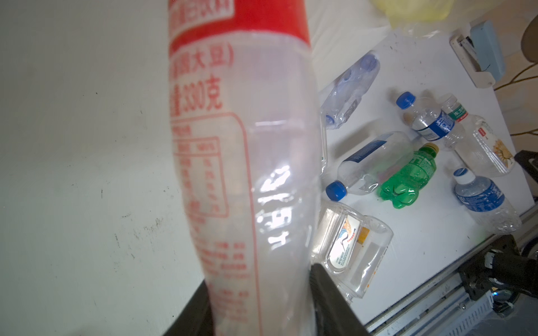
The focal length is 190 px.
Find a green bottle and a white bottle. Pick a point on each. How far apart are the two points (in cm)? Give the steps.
Green bottle: pixel (400, 188), depth ≈ 34.4 cm
White bottle: pixel (384, 156), depth ≈ 32.9 cm
Gap in the image plane ≈ 6.6 cm
Depth gap = 34.4 − 32.9 = 1.5 cm
Distance = √(gap in the image plane² + depth gap²) = √(6.6² + 1.5²) = 6.8 cm
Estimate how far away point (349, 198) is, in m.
0.37
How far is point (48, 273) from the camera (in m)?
0.24
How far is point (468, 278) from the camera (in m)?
0.41
